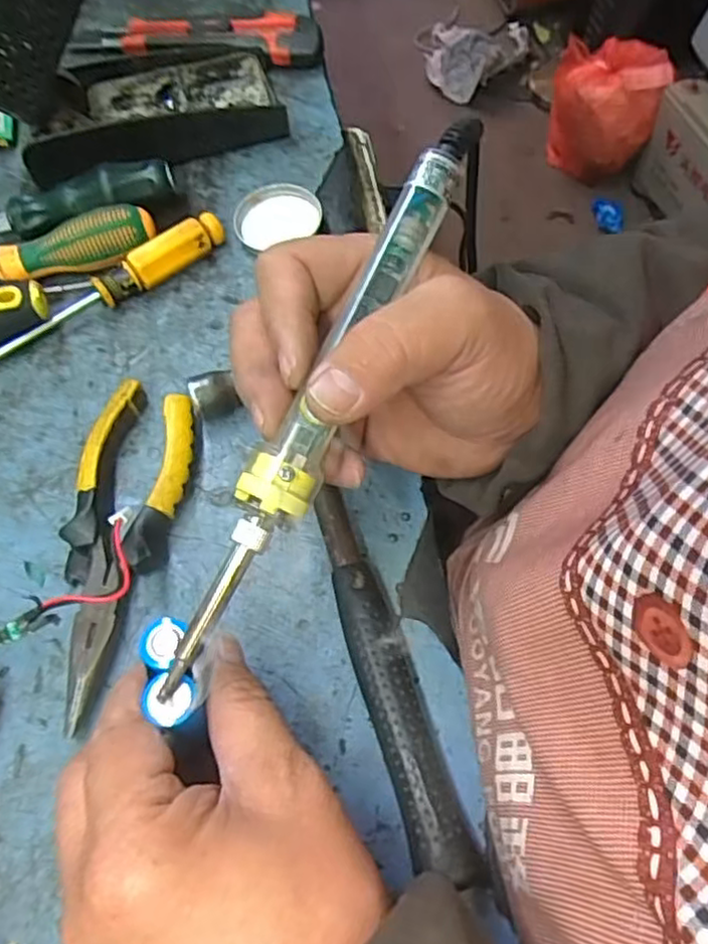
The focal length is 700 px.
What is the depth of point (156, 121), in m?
0.42
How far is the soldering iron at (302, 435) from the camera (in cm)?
24.6
